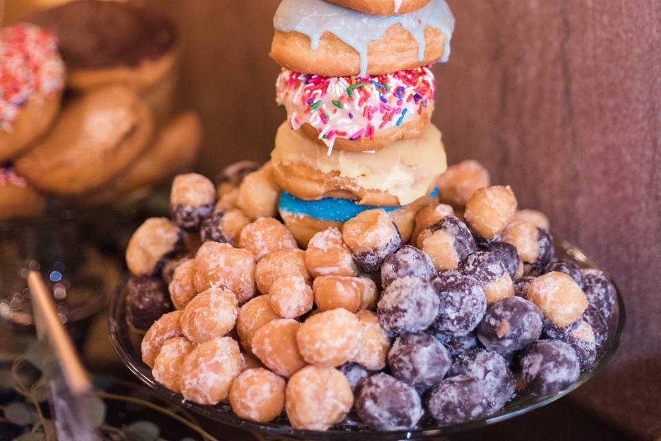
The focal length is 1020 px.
Please tell me how long the sprinkle-topped pastry @ x=357, y=104 is.
Answer: 0.081m
How long do you think the cream filled donut @ x=359, y=168 is?
Answer: 0.095m
